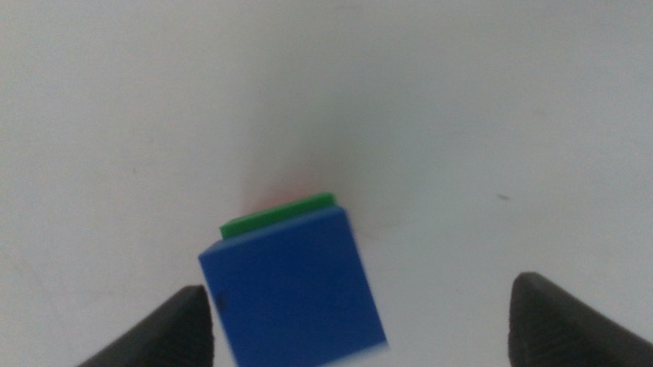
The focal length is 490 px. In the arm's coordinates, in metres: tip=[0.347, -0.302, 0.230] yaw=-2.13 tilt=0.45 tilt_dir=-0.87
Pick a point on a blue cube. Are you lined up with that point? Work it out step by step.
Blue cube: at (293, 296)
Where the gripper would land: (337, 276)
Offset right in the picture ≈ -0.018 m
Offset up in the picture ≈ -0.007 m
Picture right, in the arm's axes = (cos(yaw), sin(yaw)) = (cos(-2.13), sin(-2.13)) = (-0.531, -0.848)
Picture up, in the arm's axes = (-sin(yaw), cos(yaw)) = (0.848, -0.531)
Move = offset right × picture right + offset up × picture up = -0.018 × (-0.531, -0.848) + (-0.007) × (0.848, -0.531) = (0.004, 0.019) m
New position = tip + move = (0.347, -0.302) + (0.004, 0.019) = (0.351, -0.283) m
Distance to move = √(0.004² + 0.019²) = 0.019 m
Lined up (within 0.02 m)? 0.019 < 0.02, so yes
